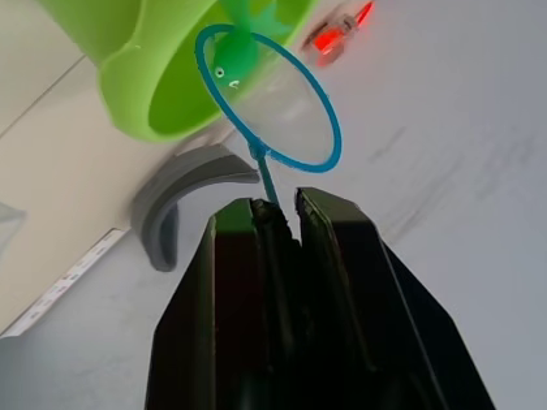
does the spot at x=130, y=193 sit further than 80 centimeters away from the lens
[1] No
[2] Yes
[1]
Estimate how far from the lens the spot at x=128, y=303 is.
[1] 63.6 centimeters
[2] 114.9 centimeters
[1]
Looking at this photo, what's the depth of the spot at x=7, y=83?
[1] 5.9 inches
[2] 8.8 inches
[2]
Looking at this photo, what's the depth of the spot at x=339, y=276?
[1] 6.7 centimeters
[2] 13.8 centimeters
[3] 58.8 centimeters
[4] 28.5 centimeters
[1]
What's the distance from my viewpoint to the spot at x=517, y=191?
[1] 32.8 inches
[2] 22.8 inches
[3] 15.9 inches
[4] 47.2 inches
[2]
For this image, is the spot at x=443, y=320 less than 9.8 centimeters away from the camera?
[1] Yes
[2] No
[1]
